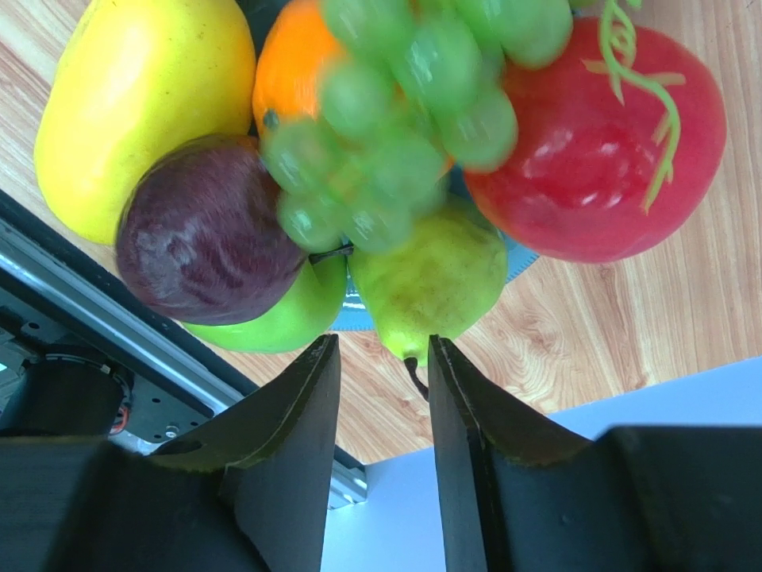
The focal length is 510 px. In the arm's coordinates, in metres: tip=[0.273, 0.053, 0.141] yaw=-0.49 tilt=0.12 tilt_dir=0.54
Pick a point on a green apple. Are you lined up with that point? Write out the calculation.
Green apple: pixel (300, 316)
Going straight down, the gripper lands at: (366, 132)
Error right in the image: about -0.031 m
Error up in the image: about -0.036 m
Image right, in the arm's axes = (cos(yaw), sin(yaw)) = (cos(-0.49), sin(-0.49)) = (0.882, -0.471)
Image up, in the arm's axes = (-sin(yaw), cos(yaw)) = (0.471, 0.882)
Move = error right * image right + error up * image up = -0.031 * (0.882, -0.471) + (-0.036) * (0.471, 0.882) = (-0.044, -0.017) m
Goal = tip + move = (0.273, 0.053) + (-0.044, -0.017) = (0.229, 0.036) m
Length of the move = sqrt((-0.044)^2 + (-0.017)^2) = 0.047 m
Lined up (within 0.02 m)? 0.047 >= 0.02, so no
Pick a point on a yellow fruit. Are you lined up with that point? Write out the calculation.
Yellow fruit: pixel (152, 86)
Going straight down, the gripper lands at: (366, 132)
Error right in the image: about -0.065 m
Error up in the image: about 0.054 m
Image right, in the arm's axes = (cos(yaw), sin(yaw)) = (cos(-0.49), sin(-0.49)) = (0.882, -0.471)
Image up, in the arm's axes = (-sin(yaw), cos(yaw)) = (0.471, 0.882)
Move = error right * image right + error up * image up = -0.065 * (0.882, -0.471) + 0.054 * (0.471, 0.882) = (-0.032, 0.078) m
Goal = tip + move = (0.273, 0.053) + (-0.032, 0.078) = (0.241, 0.131) m
Length of the move = sqrt((-0.032)^2 + 0.078^2) = 0.084 m
Lined up (within 0.02 m)? 0.084 >= 0.02, so no
